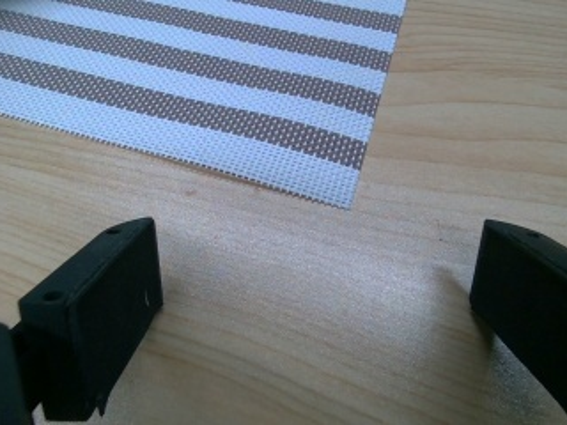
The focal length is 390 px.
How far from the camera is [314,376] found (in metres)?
0.091

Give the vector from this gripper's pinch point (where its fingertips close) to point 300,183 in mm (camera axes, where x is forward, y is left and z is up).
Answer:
(5, 4, 15)

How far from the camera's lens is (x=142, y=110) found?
0.131 metres

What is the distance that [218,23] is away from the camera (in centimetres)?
15.3

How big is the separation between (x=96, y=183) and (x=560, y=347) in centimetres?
12.1

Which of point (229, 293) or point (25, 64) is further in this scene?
point (25, 64)

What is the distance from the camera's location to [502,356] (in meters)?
0.094

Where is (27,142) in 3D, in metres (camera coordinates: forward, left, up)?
(0.125, 0.084, 0.023)

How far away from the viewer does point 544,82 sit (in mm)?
140

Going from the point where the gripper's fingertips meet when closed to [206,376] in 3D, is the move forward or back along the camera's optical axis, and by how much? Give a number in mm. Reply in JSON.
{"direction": "back", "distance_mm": 21}

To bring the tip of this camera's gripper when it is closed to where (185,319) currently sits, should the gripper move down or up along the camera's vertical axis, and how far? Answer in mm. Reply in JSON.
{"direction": "down", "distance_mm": 21}

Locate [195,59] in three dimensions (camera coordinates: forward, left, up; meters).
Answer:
(0.143, 0.033, 0.057)

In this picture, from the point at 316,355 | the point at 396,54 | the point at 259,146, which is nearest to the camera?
the point at 316,355

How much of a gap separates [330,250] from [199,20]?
11.0cm

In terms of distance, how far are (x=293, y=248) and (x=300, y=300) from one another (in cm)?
1.5

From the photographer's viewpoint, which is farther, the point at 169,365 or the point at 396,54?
the point at 396,54

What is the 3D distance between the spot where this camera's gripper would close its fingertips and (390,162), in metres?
0.035

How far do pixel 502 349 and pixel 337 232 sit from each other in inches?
1.98

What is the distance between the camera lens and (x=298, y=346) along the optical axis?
95 mm

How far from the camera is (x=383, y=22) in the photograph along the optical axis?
0.155 m

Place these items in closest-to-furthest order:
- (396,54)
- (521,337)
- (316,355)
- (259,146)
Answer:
(521,337) → (316,355) → (259,146) → (396,54)

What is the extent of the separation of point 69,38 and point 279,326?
13.7 cm

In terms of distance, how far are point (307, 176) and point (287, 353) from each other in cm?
5.2

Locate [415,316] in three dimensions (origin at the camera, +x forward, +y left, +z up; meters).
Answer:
(0.099, -0.034, -0.027)

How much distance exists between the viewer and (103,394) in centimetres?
6.5

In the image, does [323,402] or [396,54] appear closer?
[323,402]

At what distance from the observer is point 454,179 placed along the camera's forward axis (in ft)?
0.391
